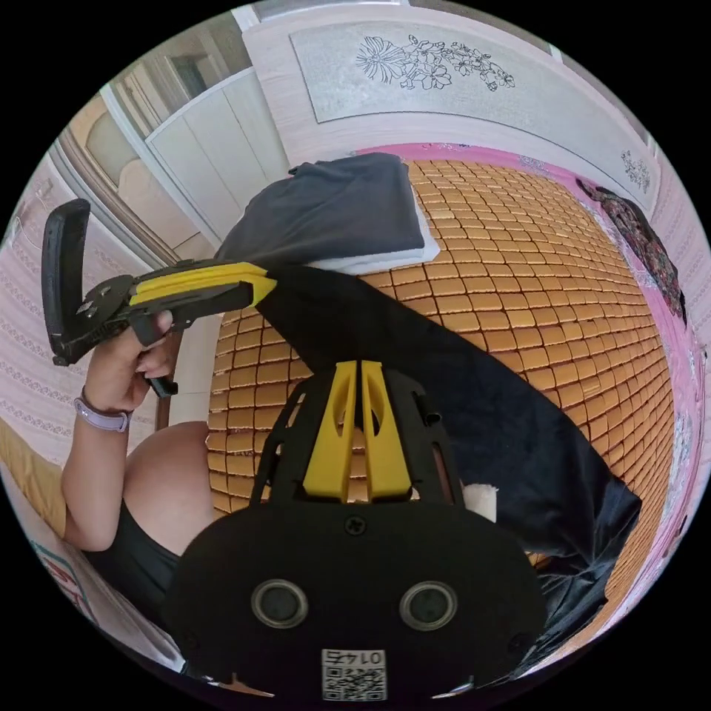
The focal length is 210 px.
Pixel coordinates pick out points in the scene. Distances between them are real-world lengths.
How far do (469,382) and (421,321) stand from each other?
69 millimetres

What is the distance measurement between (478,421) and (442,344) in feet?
0.236

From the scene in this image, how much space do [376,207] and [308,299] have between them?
127mm

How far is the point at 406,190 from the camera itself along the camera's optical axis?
19.1 centimetres

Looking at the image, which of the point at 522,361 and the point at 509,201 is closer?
the point at 522,361

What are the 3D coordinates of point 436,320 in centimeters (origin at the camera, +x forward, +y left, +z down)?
(18.1, -7.7, -3.8)

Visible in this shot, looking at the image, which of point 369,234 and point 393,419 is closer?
point 393,419

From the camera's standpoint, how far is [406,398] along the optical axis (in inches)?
3.47

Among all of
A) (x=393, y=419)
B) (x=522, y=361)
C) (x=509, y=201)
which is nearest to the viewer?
(x=393, y=419)

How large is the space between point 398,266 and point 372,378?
0.497 ft

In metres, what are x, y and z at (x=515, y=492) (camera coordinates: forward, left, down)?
(0.122, -0.137, 0.110)

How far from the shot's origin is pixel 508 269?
7.33 inches

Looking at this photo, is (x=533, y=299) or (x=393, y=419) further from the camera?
(x=533, y=299)

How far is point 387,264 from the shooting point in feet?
0.648

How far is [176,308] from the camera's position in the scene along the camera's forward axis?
0.107 m

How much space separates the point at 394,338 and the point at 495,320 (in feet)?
0.337

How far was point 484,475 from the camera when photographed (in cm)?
13.4

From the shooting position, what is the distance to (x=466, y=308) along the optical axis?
0.591ft

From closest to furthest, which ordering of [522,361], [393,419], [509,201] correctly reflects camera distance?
[393,419], [522,361], [509,201]

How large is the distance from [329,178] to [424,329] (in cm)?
25.4

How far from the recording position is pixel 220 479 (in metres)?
0.170

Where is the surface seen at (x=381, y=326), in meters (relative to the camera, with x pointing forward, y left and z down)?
(0.184, -0.026, -0.031)

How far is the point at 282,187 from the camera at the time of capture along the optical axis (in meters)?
0.242
